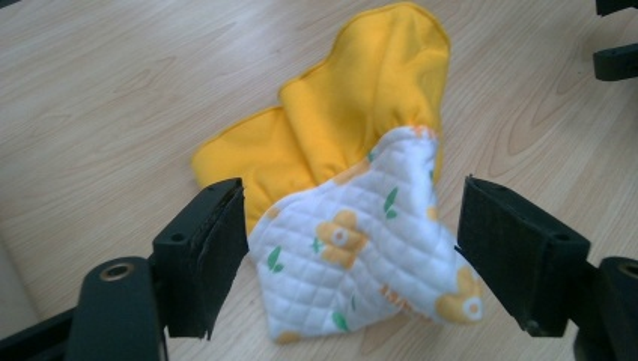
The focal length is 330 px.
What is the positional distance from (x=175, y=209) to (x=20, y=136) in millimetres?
150

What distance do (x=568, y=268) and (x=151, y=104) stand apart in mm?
291

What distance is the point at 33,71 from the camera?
29.0 centimetres

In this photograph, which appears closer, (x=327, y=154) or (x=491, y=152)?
(x=327, y=154)

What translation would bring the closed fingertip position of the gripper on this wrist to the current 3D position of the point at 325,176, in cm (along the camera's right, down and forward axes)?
(-0.6, -1.0, 7.6)

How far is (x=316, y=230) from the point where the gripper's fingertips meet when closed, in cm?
7.0

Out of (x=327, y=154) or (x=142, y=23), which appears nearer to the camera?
(x=327, y=154)

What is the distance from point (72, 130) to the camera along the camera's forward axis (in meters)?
0.257

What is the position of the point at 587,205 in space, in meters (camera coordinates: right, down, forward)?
(0.188, 0.017, 0.227)

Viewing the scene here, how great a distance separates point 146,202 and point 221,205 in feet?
0.556

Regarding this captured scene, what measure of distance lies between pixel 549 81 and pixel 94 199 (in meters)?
0.381

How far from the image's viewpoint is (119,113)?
0.871 feet

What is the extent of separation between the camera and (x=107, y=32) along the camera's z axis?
0.316 metres

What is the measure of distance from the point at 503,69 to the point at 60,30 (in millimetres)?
424

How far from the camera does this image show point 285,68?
0.960ft

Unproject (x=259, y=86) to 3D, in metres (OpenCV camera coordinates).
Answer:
(-0.051, -0.081, 0.281)

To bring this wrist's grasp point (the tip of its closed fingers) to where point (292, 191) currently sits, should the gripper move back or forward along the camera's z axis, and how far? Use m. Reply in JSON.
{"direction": "forward", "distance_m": 0.081}

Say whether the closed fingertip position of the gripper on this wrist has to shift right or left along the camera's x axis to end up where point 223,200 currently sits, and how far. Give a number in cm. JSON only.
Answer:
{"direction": "left", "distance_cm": 3.5}

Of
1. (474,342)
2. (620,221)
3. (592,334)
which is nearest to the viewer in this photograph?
(592,334)

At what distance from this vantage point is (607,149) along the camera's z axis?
9.89 inches

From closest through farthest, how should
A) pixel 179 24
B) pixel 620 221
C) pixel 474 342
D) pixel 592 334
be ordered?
pixel 592 334, pixel 474 342, pixel 620 221, pixel 179 24

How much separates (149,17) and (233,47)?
10.3 cm

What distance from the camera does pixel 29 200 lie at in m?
0.226

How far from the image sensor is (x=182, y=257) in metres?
0.066

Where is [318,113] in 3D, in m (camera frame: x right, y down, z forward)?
(-0.001, -0.041, 0.202)

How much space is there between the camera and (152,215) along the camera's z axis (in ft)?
0.724

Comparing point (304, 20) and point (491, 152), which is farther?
point (304, 20)
